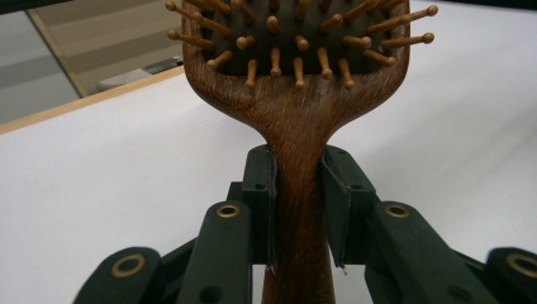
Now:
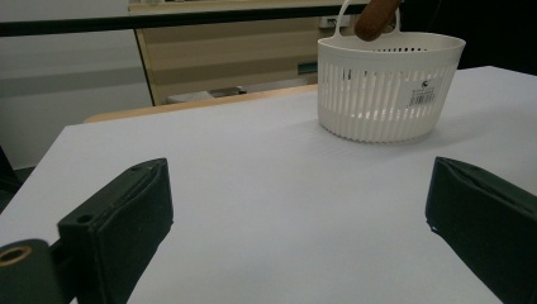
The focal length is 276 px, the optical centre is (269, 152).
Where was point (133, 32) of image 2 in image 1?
[25, 14]
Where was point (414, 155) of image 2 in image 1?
hidden
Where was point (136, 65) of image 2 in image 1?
[41, 54]
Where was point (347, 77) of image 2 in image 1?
hidden
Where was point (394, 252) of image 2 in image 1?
hidden
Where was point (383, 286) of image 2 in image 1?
hidden
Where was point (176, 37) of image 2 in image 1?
[82, 13]
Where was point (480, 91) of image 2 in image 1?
hidden
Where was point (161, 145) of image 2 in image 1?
[59, 157]
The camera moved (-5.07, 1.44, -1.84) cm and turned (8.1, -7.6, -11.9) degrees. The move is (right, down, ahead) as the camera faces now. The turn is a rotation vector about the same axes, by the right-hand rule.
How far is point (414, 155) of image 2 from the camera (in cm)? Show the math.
Same point in image 1: hidden, so can't triangulate
Depth by eye ≈ 28.8 cm
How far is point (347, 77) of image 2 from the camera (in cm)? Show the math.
Same point in image 1: hidden, so can't triangulate
Depth by eye ≈ 28.8 cm
